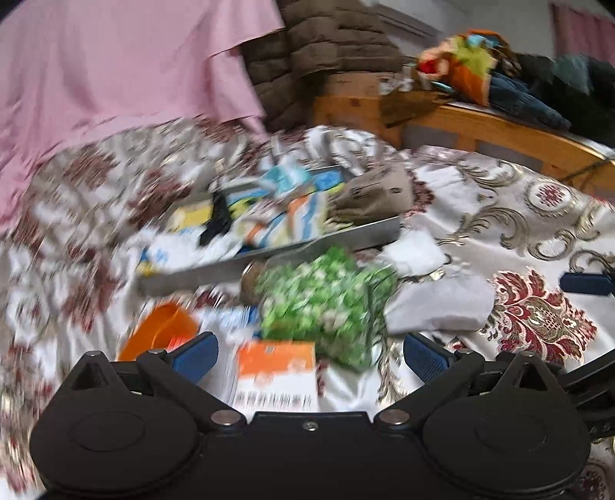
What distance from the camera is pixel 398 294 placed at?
0.28m

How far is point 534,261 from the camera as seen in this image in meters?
0.30

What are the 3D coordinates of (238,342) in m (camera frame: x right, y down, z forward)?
(-0.061, 0.065, 0.230)

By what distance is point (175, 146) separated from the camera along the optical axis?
0.59 metres

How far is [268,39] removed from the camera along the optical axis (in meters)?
0.67

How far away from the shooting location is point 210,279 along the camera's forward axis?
338 mm

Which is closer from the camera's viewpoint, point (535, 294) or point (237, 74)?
point (535, 294)

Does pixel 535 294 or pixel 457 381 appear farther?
pixel 535 294

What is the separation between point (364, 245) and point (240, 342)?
20.6 cm

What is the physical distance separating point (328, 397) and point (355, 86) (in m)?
0.74

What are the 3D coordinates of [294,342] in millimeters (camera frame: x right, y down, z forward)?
(-15, 68, 247)

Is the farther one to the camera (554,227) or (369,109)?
(369,109)

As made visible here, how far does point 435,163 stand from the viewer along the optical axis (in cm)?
44.0

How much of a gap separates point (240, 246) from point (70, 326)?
260 millimetres

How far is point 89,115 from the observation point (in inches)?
24.37

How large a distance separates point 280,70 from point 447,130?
550 millimetres

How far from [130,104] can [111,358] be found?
0.91 meters

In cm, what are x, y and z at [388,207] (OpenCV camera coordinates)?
(9.9, -7.4, 35.8)

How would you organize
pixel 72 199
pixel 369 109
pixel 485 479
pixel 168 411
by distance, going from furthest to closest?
pixel 369 109 → pixel 72 199 → pixel 168 411 → pixel 485 479

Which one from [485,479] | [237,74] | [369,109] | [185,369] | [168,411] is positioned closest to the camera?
[485,479]

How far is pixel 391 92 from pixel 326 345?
583 millimetres

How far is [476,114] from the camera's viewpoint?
43.2cm

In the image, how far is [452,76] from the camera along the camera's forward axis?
0.45m
